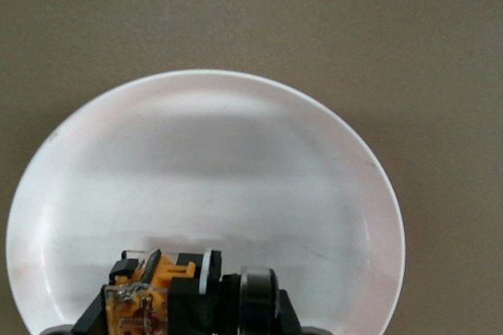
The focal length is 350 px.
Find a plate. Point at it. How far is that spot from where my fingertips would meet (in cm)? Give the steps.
Where the fingertips would meet: at (196, 305), depth ≈ 16.4 cm
Plate: at (228, 162), depth ≈ 16.7 cm
Ahead = object depth - fingertip depth = 16.7 - 16.4 = 0.3 cm
Right of the fingertips ≈ 1.5 cm
Down from the fingertips ≈ -6.8 cm
Distance = √(ahead² + right² + down²) = √(0.3² + 1.5² + (-6.8)²) = 7.0 cm
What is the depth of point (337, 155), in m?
0.160
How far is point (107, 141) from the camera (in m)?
0.163
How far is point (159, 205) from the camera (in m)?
0.173
